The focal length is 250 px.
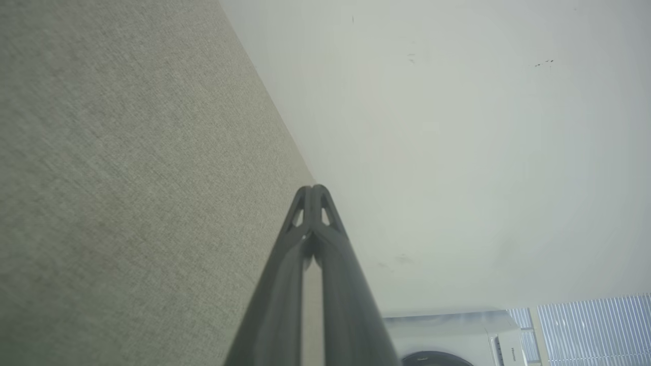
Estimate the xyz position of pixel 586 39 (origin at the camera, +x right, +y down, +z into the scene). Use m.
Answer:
(0.535, -0.273, 0.473)

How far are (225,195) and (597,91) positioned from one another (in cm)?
80.5

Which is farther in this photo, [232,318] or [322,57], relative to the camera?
[322,57]

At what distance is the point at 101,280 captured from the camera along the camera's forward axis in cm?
12.8

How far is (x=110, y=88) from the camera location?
154mm

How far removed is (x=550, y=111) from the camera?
0.57m

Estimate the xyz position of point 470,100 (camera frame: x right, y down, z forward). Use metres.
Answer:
(0.338, -0.168, 0.566)

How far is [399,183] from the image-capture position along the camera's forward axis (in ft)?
2.38

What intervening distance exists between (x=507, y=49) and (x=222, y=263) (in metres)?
0.64

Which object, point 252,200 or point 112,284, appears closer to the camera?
point 112,284

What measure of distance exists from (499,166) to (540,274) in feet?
2.09

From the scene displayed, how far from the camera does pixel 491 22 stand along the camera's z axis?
0.47m

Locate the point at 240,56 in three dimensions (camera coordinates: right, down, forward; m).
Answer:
(-0.114, -0.161, 0.341)

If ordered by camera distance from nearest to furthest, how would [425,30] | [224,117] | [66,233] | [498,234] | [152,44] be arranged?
[66,233], [152,44], [224,117], [425,30], [498,234]

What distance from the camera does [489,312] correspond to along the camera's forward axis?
1.12 meters

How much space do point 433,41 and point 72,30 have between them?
0.55 m

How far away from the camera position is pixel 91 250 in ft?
0.41

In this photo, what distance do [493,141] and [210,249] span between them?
0.69 meters

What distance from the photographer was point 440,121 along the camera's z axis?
1.967 ft

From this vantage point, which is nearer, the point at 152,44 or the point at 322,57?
the point at 152,44

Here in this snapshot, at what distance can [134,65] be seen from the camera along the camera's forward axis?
17.4cm

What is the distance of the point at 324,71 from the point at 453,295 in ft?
3.60

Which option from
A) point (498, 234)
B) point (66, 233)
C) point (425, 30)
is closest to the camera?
point (66, 233)
